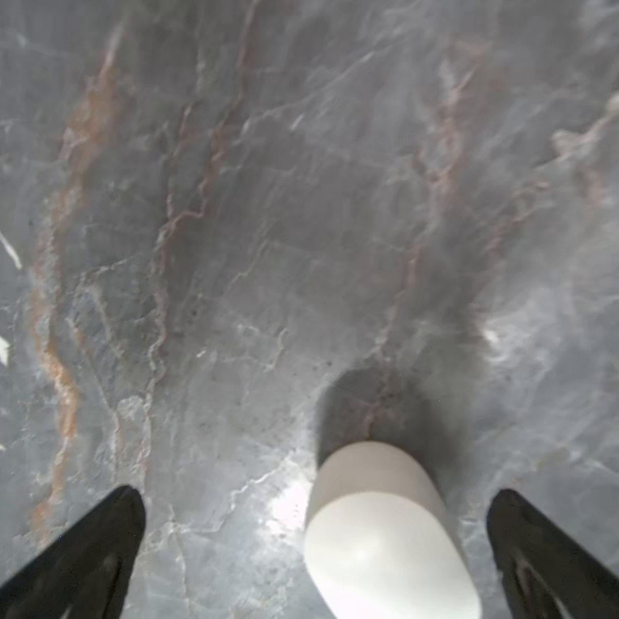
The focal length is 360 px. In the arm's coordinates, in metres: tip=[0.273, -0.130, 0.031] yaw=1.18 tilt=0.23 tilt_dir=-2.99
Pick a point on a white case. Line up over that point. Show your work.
White case: at (386, 533)
Spot straight below the gripper: (317, 487)
Error right in the image: about 0.019 m
Error up in the image: about -0.006 m
Image right, in the arm's axes = (cos(yaw), sin(yaw)) = (cos(1.18), sin(1.18)) = (0.381, 0.925)
Image up, in the arm's axes = (-sin(yaw), cos(yaw)) = (-0.925, 0.381)
Move = error right * image right + error up * image up = 0.019 * (0.381, 0.925) + (-0.006) * (-0.925, 0.381) = (0.013, 0.015) m
New position = tip + move = (0.273, -0.130) + (0.013, 0.015) = (0.286, -0.115) m
Length of the move = sqrt(0.013^2 + 0.015^2) = 0.01985 m
Lined up before the move (within 0.02 m)? 0.01985 < 0.02, so yes
